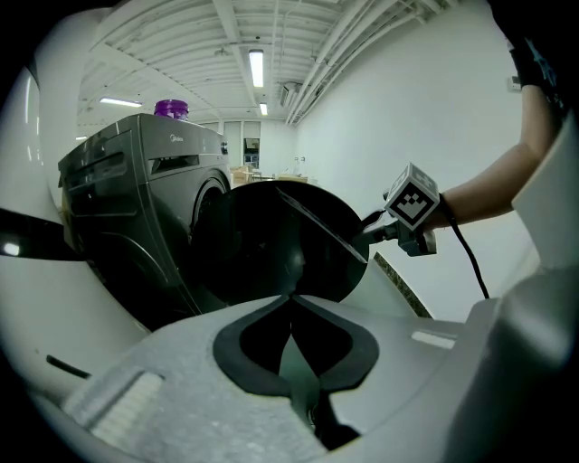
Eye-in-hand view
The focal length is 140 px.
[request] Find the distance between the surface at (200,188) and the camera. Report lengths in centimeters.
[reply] Roughly 38.9 cm.
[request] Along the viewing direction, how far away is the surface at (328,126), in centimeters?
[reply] About 205.1 cm.
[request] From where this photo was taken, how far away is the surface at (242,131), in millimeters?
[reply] 4734 mm.
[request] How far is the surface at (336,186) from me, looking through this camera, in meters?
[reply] The camera is 1.895 m from the surface at (336,186).
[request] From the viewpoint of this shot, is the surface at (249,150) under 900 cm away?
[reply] Yes
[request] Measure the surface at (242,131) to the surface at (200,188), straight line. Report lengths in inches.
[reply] It's about 239.2 in.
